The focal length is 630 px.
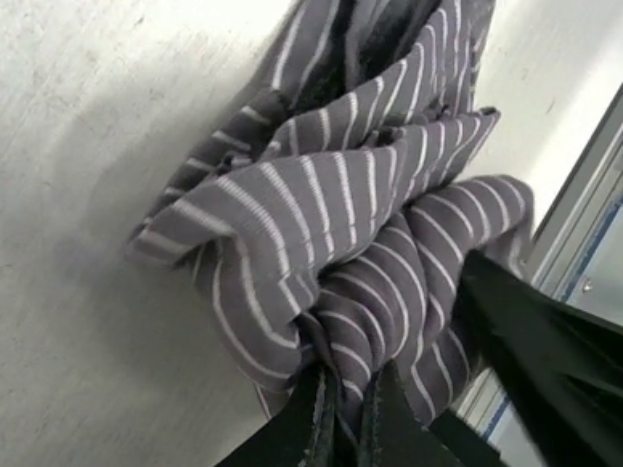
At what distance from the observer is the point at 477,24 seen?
16.7 centimetres

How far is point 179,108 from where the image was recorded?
0.119m

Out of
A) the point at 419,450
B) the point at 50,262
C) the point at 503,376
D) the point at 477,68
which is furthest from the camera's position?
the point at 477,68

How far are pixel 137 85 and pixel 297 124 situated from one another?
0.099 ft

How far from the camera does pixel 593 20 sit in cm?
23.8

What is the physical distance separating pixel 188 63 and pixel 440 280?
2.84 inches

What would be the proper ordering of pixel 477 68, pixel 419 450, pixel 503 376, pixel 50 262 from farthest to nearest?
1. pixel 477 68
2. pixel 503 376
3. pixel 50 262
4. pixel 419 450

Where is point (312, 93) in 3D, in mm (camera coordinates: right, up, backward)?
(1, 29, -137)

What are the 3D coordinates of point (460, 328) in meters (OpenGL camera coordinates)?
(0.036, -0.023, -0.149)

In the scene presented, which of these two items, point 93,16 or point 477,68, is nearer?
point 93,16

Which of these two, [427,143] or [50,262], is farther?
[427,143]

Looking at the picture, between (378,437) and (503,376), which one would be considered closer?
(378,437)

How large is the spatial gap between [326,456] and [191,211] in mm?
48

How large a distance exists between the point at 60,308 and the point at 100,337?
1.2cm

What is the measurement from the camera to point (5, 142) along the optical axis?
10.0cm

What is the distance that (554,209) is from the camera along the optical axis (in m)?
0.299

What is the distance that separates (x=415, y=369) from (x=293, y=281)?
0.042m

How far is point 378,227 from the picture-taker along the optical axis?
14.0 cm

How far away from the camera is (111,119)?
0.111 m

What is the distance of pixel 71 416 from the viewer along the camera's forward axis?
0.414ft

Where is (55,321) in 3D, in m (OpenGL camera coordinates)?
(-0.045, -0.016, -0.116)

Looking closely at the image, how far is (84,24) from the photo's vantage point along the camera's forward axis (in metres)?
0.102

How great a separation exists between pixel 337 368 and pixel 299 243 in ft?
0.086
